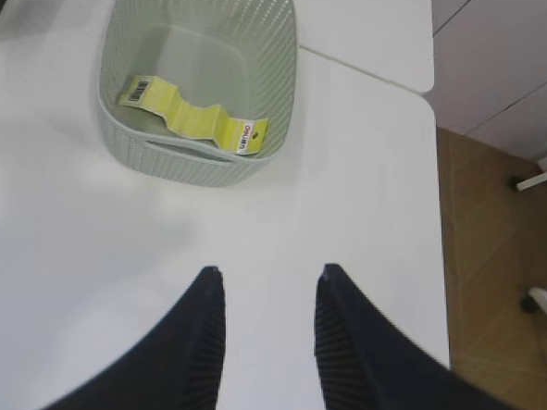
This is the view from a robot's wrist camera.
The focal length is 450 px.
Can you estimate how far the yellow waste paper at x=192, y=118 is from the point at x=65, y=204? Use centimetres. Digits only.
13.9
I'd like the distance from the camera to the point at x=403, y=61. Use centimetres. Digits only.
58.2
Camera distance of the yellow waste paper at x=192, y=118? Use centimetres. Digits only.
43.4
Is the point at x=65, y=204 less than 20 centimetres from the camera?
Nope
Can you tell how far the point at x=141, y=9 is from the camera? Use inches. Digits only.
16.9
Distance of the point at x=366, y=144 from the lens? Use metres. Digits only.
0.507
